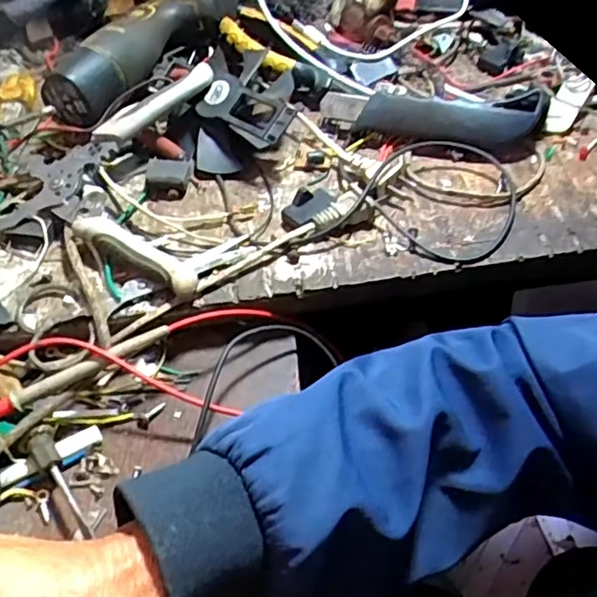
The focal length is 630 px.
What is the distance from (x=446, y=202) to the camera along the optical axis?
0.43 m

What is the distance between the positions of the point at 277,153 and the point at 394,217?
0.11 meters

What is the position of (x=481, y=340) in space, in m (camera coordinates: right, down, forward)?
(0.099, 0.023, 0.340)

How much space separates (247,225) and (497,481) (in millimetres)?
230

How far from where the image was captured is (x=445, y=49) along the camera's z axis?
0.56 m

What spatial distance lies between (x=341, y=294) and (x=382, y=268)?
0.03m

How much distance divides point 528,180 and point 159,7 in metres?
0.33

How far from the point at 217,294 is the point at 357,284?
0.289 feet

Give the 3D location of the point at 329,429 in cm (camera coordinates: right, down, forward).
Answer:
(1.4, 5.9, 28.4)

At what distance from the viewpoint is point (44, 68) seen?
576 mm

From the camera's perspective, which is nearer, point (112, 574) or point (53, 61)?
point (112, 574)

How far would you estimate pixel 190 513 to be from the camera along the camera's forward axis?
0.823ft

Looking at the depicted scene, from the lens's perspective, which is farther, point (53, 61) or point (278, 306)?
point (53, 61)

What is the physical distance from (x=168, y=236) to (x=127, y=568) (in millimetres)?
238

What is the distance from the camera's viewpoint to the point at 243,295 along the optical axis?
39.4 centimetres

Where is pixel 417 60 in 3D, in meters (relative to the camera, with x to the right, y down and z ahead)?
(0.104, -0.207, 0.546)

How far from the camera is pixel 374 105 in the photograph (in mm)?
466

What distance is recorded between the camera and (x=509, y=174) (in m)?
0.45

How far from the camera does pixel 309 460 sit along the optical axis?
26.8cm

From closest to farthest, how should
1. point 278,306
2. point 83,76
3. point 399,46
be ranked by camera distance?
1. point 278,306
2. point 83,76
3. point 399,46

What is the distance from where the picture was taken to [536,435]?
0.31 metres

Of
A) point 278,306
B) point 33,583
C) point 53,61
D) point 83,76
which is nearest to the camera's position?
point 33,583

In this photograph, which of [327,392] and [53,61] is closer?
[327,392]
